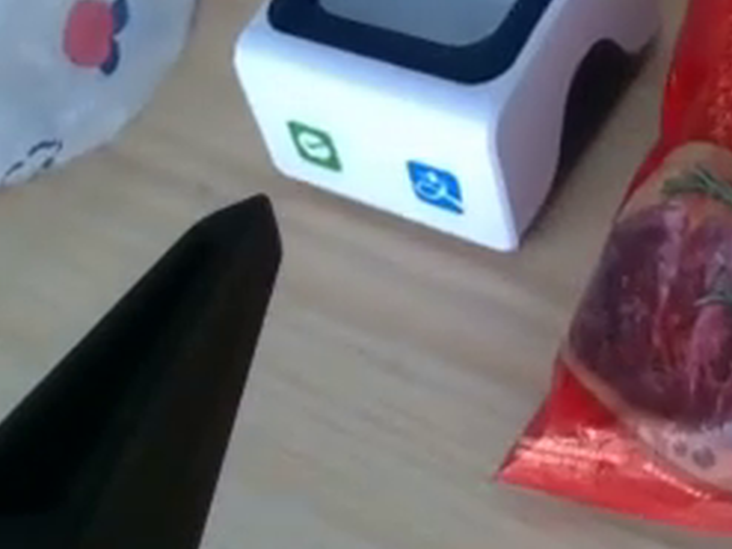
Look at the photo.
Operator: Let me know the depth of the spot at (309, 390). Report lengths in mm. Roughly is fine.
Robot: 307
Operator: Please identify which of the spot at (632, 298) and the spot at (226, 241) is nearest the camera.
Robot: spot at (226, 241)
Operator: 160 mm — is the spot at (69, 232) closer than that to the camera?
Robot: no
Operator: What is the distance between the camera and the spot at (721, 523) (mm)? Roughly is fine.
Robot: 226
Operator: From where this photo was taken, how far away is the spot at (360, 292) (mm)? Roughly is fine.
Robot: 320
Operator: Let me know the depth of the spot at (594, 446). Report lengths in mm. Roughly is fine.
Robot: 234
